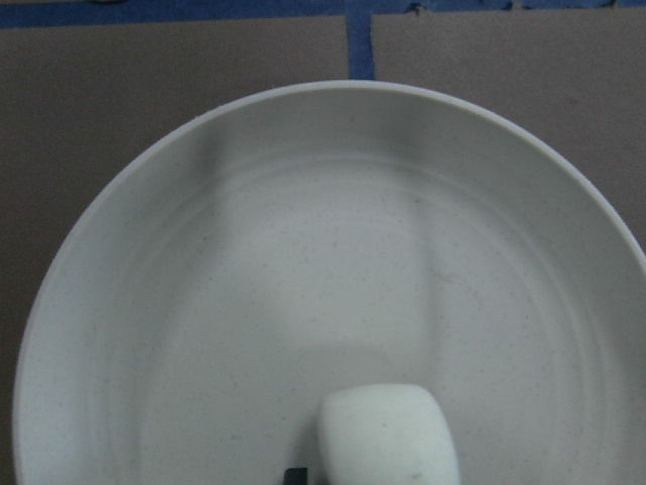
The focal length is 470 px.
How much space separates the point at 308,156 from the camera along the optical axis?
0.543 feet

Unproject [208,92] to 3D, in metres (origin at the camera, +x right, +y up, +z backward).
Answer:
(-0.043, 0.058, -0.177)

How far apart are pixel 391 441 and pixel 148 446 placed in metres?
0.085

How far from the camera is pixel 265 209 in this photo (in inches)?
6.62

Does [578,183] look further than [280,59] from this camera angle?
No

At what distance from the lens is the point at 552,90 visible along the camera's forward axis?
0.178m

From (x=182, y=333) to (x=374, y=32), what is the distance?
133 mm

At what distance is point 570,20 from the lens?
0.592ft

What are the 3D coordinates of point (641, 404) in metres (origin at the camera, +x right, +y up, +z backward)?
(0.103, -0.051, -0.151)

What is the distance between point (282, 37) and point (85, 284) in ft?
0.373

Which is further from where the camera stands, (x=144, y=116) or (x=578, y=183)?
(x=144, y=116)

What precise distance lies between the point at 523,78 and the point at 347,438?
0.144 meters

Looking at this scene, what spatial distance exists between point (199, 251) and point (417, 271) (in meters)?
0.078

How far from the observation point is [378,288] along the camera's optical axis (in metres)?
0.167

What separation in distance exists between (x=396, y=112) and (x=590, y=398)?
0.118 m

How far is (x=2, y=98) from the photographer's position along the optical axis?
0.580ft

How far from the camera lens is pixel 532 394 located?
16.3 centimetres

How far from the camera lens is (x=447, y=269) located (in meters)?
0.168

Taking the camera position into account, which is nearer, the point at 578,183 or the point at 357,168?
the point at 578,183

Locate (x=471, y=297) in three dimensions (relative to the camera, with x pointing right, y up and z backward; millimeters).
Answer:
(53, -19, -167)

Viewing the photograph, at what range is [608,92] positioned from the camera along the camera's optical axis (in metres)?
0.178
